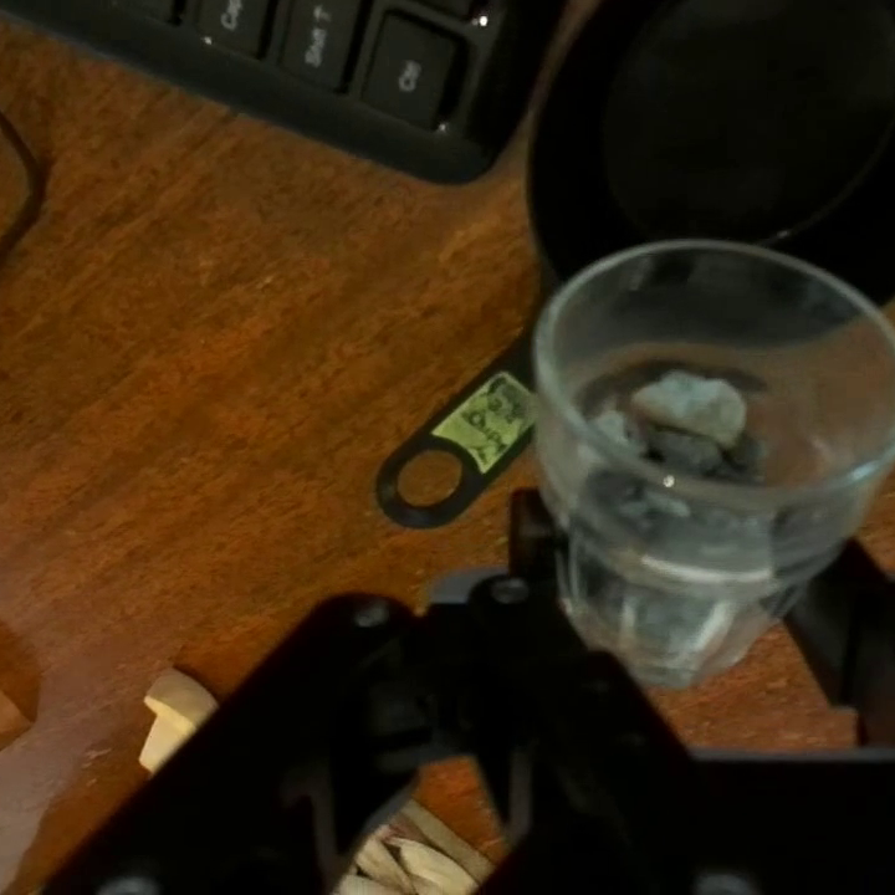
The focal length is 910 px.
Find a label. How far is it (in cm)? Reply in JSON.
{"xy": [485, 426], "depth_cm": 21.5}
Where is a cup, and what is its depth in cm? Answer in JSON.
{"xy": [729, 383], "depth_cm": 15.3}
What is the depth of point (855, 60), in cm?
19.0
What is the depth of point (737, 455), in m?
0.15
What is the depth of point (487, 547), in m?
0.28
